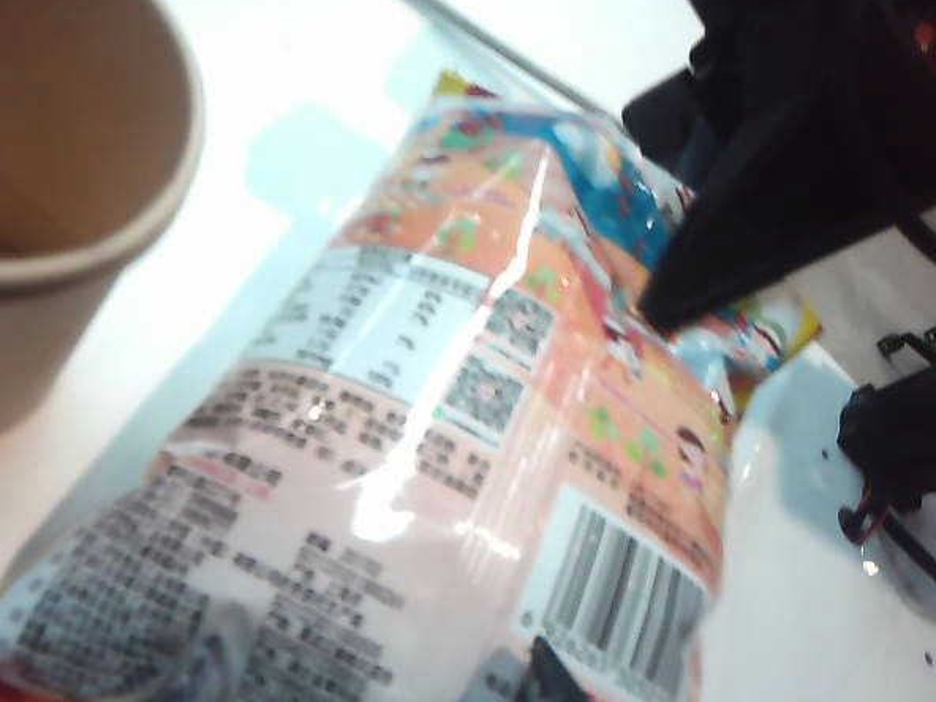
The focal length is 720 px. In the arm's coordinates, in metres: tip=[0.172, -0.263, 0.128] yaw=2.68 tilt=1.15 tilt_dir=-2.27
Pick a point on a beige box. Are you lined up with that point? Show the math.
Beige box: pixel (35, 184)
Going straight down, the gripper lands at: (373, 662)
Offset right in the image ≈ -0.069 m
Offset up in the image ≈ 0.103 m
Image right, in the arm's axes = (cos(yaw), sin(yaw)) = (cos(2.68), sin(2.68)) = (-0.895, 0.445)
Image up, in the arm's axes = (-sin(yaw), cos(yaw)) = (-0.445, -0.895)
Move = offset right · image right + offset up · image up = -0.069 · (-0.895, 0.445) + 0.103 · (-0.445, -0.895) = (0.016, -0.123) m
New position = tip + move = (0.172, -0.263) + (0.016, -0.123) = (0.188, -0.386) m
Length of the move = √(0.016² + (-0.123)²) = 0.124 m
Lined up (within 0.02 m)? 0.124 ≥ 0.02, so no
